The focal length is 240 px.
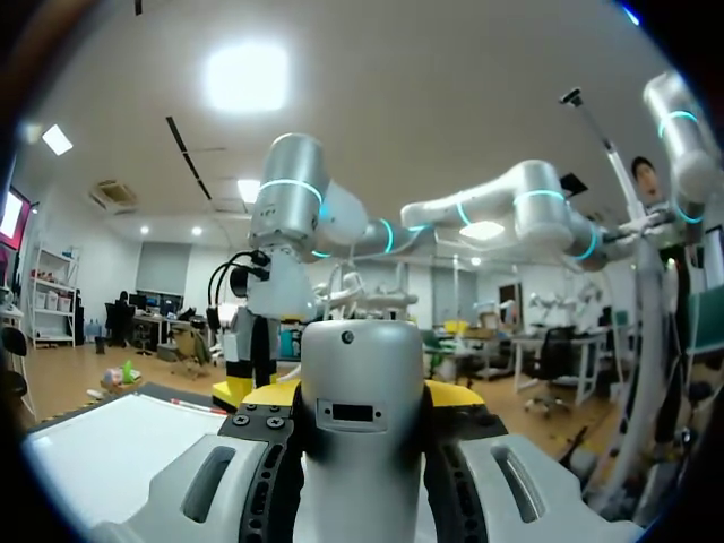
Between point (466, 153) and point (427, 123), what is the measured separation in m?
0.59

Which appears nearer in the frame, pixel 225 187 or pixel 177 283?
pixel 225 187

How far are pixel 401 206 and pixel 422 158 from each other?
111.1 cm

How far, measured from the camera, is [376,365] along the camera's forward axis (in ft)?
0.24

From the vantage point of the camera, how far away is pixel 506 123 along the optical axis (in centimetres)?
154.3

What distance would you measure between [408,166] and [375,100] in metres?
1.00

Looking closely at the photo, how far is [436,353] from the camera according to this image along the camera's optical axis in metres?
2.08

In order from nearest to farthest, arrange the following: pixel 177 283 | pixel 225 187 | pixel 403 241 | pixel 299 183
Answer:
pixel 299 183
pixel 403 241
pixel 225 187
pixel 177 283

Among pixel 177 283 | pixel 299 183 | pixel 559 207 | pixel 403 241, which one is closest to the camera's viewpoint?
pixel 299 183

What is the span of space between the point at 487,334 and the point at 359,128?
3549 mm

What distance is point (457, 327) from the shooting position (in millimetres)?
4392

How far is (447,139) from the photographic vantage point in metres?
1.92

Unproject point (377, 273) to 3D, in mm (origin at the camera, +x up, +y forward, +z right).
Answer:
(137, 4844, 191)

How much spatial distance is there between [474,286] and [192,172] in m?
5.42

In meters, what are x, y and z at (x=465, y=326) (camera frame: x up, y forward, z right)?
(-0.899, 4.322, 1.892)

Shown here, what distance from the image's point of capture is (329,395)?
0.240 ft

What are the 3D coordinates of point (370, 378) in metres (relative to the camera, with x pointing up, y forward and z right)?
(-0.031, 0.072, 0.001)

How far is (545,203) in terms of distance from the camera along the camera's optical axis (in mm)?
361

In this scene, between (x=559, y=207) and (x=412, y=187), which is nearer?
(x=559, y=207)

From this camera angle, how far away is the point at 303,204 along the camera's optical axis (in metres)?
0.30

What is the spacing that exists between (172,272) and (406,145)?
4994 millimetres

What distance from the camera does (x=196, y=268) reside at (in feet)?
13.27
